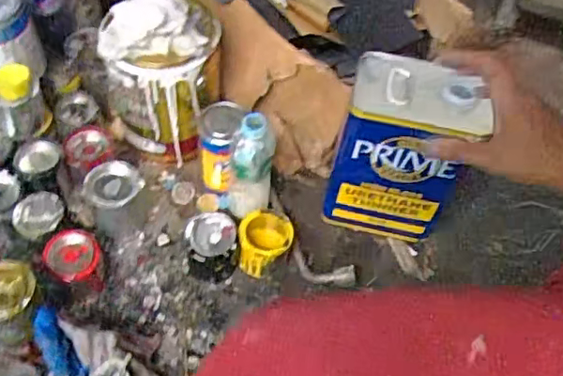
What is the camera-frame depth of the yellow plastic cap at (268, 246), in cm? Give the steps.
Opposite edges: (259, 210), (259, 277)
Real size across the view ≈ 9.6 cm
Size in pixels = 277 - 210 = 67 px
Focal length ≈ 570 px
Depth = focal length × real size / size in pixels = 570 × 9.6 / 67 = 81.7 cm
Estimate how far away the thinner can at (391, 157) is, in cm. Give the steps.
Opposite edges: (434, 62), (388, 238)
Real size across the view ≈ 24.5 cm
Size in pixels = √((434 - 388)² + (238 - 62)²) = 182 px
Depth = focal length × real size / size in pixels = 570 × 24.5 / 182 = 76.7 cm
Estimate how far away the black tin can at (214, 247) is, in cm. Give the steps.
Opposite edges: (215, 211), (215, 283)
Real size across the view ≈ 10.1 cm
Size in pixels = 283 - 211 = 72 px
Depth = focal length × real size / size in pixels = 570 × 10.1 / 72 = 80.0 cm
